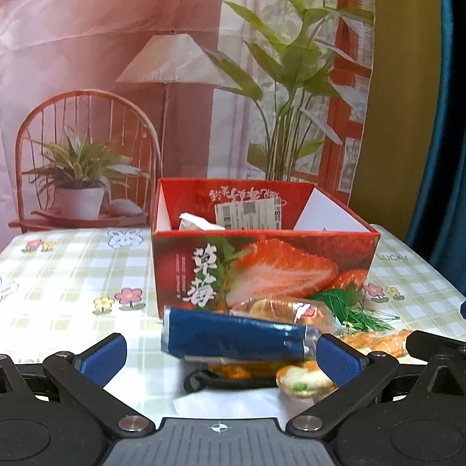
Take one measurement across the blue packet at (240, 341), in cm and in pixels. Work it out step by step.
Real size ≈ 4.1 cm
Edges: (238, 362), (243, 315)
Apparent size = sqrt((243 - 238)^2 + (362 - 315)^2) = 47 px
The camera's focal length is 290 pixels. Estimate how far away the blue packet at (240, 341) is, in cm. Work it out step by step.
Depth = focal length * real size / apparent size = 290 * 4.1 / 47 = 25.3 cm
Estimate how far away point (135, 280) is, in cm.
46.9
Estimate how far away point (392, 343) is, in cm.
23.5
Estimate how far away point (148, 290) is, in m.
0.452
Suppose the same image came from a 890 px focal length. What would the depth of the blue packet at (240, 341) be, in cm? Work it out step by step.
Depth = focal length * real size / apparent size = 890 * 4.1 / 47 = 77.6 cm
